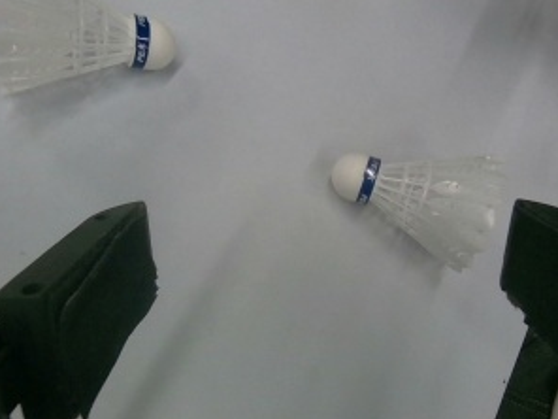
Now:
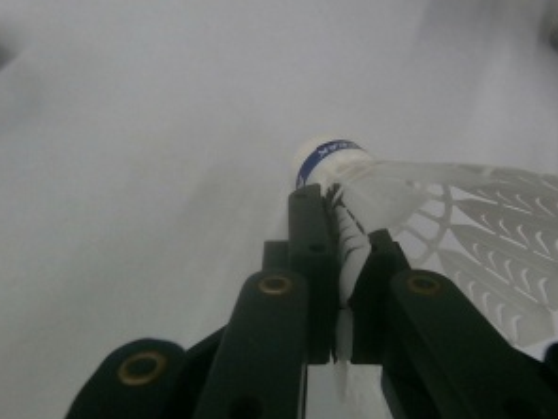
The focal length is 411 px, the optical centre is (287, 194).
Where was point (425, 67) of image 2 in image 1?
[467, 79]
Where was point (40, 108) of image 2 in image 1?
[200, 104]
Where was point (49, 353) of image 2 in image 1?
[214, 263]
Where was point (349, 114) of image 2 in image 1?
[405, 116]
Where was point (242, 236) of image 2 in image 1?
[327, 201]
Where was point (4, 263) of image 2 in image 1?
[186, 206]
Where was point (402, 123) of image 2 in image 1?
[444, 125]
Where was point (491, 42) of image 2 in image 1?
[524, 58]
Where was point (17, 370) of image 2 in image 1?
[197, 270]
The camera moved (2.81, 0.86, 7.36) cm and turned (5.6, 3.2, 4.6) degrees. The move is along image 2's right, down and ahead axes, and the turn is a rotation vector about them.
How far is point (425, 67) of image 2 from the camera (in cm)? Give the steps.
Match in image 1: (467, 79)
Lens distortion: small
Corrected for the turn = (467, 79) rotated by (-5.6, -3.2, -4.6) degrees = (429, 111)
Parallax in y = 111 - 67 = 44 px
Pixels from centre = 111 - 194 = -83 px
Depth = (focal length × move down - pixels from centre × move ahead) / parallax = (411 × 0.86 - (-83) × 7.36) / 44 = (353.46 - (-610.88)) / 44 = 964.34 / 44 = 21.9 cm
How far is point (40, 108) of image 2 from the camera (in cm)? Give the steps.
Match in image 1: (200, 104)
Lens distortion: small
Corrected for the turn = (200, 104) rotated by (-5.6, -3.2, -4.6) degrees = (172, 152)
Parallax in x = 172 - 40 = 132 px
Pixels from centre = 172 - 287 = -115 px
Depth = (focal length × move right - pixels from centre × move ahead) / parallax = (411 × 2.81 - (-115) × 7.36) / 132 = (1154.91 - (-846.4)) / 132 = 2001.31 / 132 = 15.2 cm
